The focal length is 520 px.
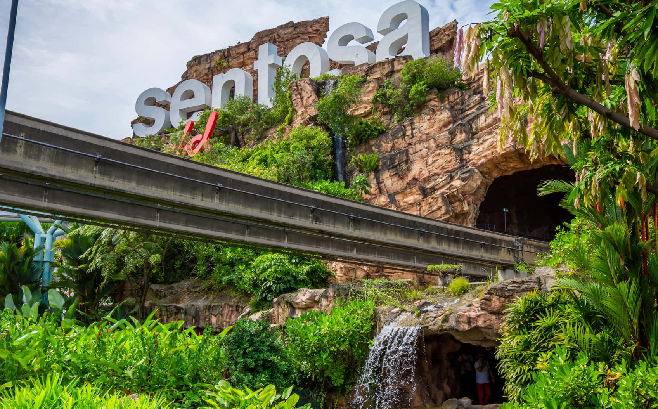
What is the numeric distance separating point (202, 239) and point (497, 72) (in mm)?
10109

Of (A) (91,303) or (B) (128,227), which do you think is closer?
(B) (128,227)

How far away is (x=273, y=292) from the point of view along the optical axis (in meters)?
19.1

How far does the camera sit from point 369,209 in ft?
56.7

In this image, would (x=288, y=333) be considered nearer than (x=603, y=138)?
No

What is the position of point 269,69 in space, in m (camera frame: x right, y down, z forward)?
(-4.72, -10.75, 41.35)

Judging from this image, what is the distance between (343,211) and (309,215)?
137 cm

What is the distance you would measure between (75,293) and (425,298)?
52.5ft

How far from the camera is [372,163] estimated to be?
26906mm

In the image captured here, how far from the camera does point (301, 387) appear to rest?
44.1ft

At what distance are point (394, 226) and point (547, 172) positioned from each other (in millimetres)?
13273

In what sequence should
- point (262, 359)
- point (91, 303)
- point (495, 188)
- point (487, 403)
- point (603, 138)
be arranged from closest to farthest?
point (603, 138) → point (262, 359) → point (487, 403) → point (91, 303) → point (495, 188)

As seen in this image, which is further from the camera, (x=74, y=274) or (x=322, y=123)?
(x=322, y=123)

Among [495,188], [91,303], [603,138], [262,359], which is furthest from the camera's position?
[495,188]

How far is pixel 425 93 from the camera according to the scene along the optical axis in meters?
27.8

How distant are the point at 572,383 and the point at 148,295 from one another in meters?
21.4

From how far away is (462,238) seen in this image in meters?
20.3

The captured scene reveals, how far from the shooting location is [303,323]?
45.7 ft

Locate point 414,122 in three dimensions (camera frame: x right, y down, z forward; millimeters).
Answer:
(4544, -4336, 27273)

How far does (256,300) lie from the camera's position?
64.5 ft

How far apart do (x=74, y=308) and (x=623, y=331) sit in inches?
642

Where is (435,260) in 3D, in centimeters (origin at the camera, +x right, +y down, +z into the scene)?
(407, 216, 1977)

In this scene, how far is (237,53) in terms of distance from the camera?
49429mm
